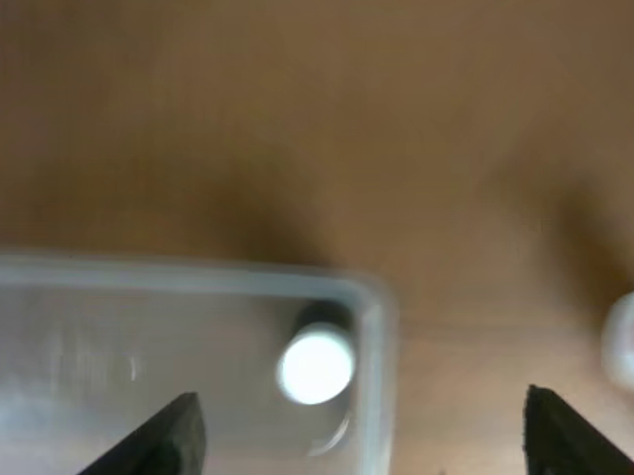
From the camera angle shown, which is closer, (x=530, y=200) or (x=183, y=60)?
(x=530, y=200)

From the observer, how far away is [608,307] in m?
0.324

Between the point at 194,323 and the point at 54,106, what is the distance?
17.9 centimetres

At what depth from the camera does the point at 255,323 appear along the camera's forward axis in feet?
1.120

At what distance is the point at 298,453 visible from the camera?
33.6 cm

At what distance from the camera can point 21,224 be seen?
357 millimetres

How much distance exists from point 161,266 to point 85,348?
7.5 centimetres

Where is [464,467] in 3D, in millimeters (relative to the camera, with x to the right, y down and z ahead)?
(97, 150, 327)

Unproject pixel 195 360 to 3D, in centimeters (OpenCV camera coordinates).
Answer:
(-8.0, 8.2, 34.3)

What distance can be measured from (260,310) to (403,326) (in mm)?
95

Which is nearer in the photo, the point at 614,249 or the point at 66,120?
the point at 614,249

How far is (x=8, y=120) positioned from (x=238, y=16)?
0.572 ft

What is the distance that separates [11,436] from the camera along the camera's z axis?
35.2 cm

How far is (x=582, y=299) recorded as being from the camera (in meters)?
0.325

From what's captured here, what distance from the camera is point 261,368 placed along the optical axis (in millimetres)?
340

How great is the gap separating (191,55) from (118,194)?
0.107 m

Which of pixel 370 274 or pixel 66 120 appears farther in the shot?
pixel 66 120

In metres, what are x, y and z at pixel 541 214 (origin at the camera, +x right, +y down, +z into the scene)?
(0.149, -0.015, 0.330)

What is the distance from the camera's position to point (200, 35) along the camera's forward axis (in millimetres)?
354

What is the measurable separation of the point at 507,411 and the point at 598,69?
0.773ft

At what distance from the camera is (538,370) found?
1.068ft
